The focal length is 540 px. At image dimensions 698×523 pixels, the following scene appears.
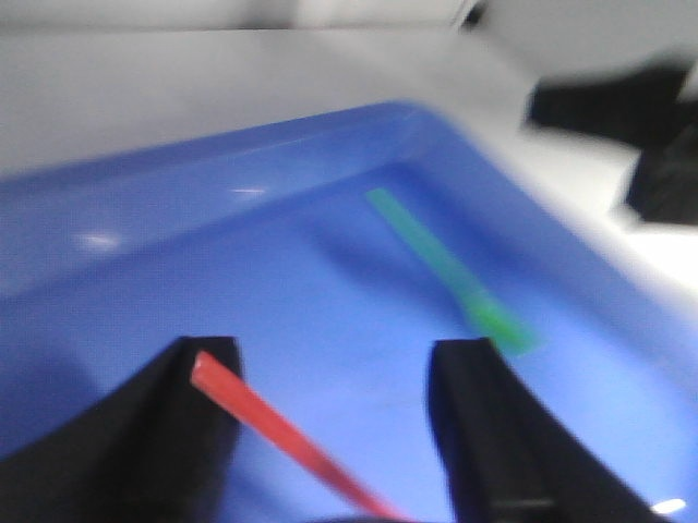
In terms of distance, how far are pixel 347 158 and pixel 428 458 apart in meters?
0.166

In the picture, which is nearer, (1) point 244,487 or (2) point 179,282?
(1) point 244,487

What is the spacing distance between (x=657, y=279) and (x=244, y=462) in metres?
0.293

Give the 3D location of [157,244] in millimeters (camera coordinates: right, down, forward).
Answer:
(-76, 3, 227)

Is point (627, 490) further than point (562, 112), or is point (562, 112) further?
point (562, 112)

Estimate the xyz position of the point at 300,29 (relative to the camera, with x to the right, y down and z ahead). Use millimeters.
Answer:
(-29, -166, 429)

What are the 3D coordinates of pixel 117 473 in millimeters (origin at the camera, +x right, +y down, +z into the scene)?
(-29, 31, 71)

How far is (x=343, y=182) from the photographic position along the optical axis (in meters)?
0.301

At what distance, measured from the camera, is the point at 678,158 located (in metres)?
0.206

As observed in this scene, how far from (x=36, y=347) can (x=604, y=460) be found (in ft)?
0.759

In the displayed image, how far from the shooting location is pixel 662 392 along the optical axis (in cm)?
26.9

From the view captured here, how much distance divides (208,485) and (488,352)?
0.058 metres

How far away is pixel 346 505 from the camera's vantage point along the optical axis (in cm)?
18.7

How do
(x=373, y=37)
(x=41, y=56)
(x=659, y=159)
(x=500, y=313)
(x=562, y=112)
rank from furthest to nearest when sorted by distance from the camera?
(x=373, y=37) > (x=41, y=56) > (x=500, y=313) > (x=562, y=112) > (x=659, y=159)

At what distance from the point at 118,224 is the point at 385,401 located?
0.127m

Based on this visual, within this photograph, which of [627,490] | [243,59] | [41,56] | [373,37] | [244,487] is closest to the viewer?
[627,490]

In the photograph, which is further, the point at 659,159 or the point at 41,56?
the point at 41,56

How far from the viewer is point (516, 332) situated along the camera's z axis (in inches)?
10.37

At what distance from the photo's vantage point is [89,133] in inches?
10.44

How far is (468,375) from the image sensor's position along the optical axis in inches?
3.97

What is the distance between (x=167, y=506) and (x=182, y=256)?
0.165 metres

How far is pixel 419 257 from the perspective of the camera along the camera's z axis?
279mm

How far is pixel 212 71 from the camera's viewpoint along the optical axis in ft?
1.118
